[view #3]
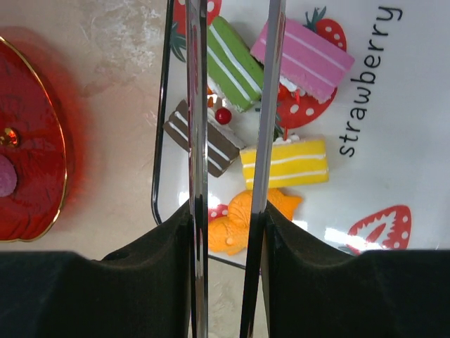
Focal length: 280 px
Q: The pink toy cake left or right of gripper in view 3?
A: right
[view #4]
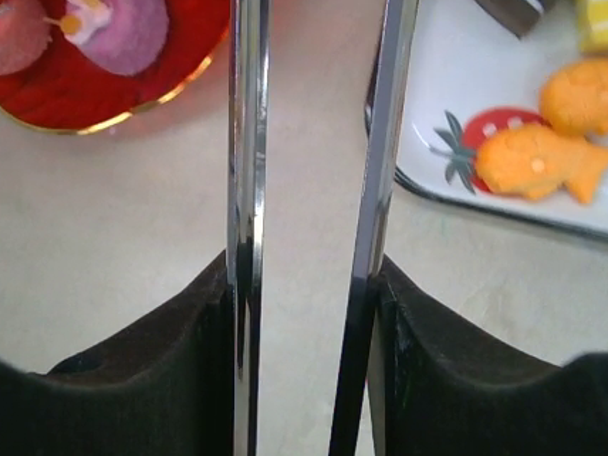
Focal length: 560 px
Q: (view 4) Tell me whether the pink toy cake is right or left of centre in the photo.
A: left
